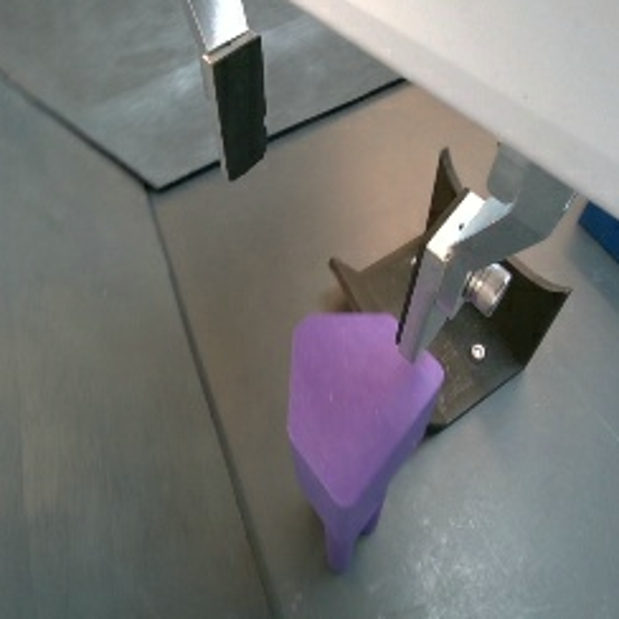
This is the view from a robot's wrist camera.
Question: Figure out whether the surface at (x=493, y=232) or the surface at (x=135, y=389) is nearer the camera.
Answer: the surface at (x=493, y=232)

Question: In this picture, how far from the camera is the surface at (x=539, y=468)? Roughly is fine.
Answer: 271 mm

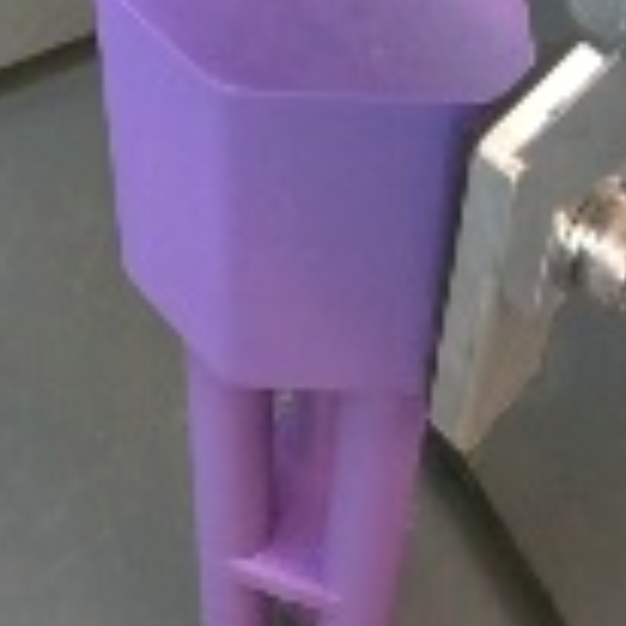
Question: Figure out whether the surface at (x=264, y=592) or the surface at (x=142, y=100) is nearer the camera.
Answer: the surface at (x=142, y=100)

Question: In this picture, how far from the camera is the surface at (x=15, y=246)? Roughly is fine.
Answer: 303 mm

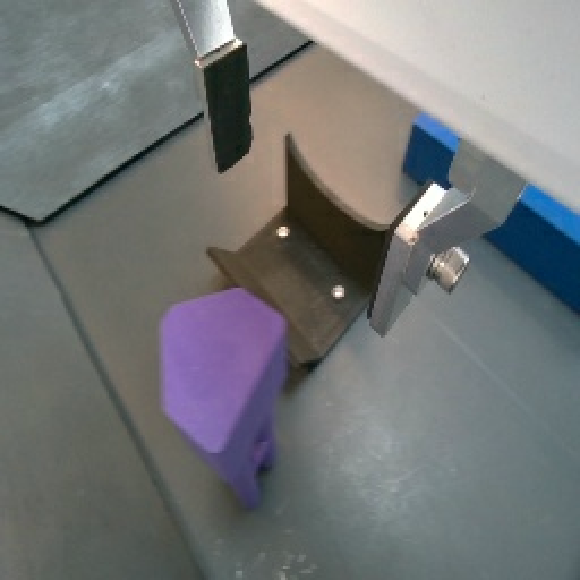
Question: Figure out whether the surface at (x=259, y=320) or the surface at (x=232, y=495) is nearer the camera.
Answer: the surface at (x=259, y=320)

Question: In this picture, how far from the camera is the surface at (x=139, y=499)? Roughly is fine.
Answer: 247 mm

